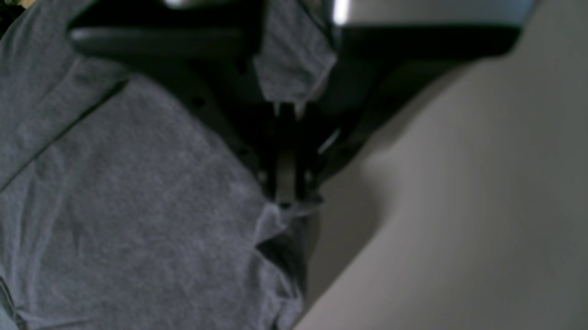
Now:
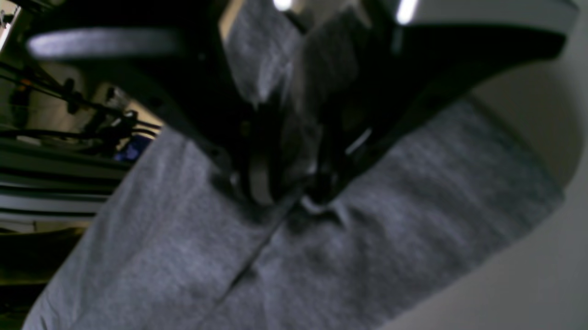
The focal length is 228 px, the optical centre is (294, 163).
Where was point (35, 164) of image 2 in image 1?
out of view
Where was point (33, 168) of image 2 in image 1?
out of view
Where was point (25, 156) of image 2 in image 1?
out of view
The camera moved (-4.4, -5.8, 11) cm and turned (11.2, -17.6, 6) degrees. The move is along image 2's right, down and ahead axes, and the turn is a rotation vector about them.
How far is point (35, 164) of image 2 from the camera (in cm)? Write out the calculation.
In image 1: out of view, so can't triangulate
Depth: about 24.3 cm
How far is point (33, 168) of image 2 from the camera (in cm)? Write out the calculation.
In image 1: out of view, so can't triangulate
Depth: about 24.0 cm
